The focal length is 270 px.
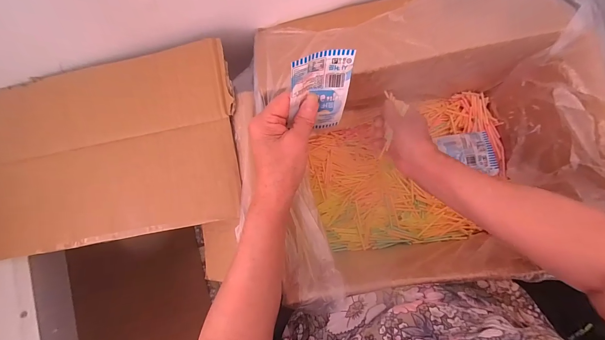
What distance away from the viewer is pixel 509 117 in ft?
1.442

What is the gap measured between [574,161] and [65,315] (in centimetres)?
69.3

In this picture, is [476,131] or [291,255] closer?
[291,255]

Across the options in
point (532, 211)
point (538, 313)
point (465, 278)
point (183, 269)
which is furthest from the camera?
point (183, 269)

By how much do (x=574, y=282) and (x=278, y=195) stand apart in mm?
283

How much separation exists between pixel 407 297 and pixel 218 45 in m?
0.378

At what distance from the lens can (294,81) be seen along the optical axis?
258 millimetres

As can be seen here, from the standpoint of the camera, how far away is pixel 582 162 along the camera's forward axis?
0.316m

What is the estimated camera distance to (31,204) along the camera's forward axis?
0.343 meters

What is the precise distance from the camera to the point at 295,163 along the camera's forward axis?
0.900 ft

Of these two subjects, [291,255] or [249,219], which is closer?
[249,219]

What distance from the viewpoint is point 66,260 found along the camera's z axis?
1.288 feet

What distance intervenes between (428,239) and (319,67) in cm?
36.6

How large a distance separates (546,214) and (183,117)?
1.350ft

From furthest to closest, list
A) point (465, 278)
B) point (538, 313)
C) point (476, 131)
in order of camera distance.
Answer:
point (476, 131) → point (538, 313) → point (465, 278)

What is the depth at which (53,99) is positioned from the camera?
351 mm

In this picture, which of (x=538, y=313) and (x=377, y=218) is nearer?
(x=538, y=313)

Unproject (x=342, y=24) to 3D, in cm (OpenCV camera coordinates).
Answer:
(5.3, -19.3, 35.9)

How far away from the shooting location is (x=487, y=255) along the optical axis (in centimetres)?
31.4

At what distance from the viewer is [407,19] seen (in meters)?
0.343

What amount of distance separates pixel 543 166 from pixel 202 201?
18.11 inches

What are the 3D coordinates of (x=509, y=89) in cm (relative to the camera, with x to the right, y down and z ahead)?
(31.8, -12.4, 41.8)

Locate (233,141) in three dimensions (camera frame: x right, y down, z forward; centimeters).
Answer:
(-8.7, -3.6, 34.2)
